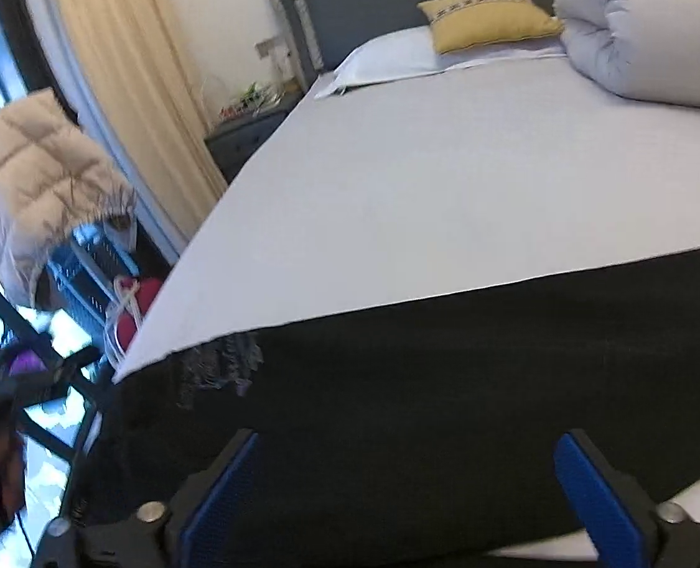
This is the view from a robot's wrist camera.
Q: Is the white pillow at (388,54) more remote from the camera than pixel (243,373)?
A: Yes
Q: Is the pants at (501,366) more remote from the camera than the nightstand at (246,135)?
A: No
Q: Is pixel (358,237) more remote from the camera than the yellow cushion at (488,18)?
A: No
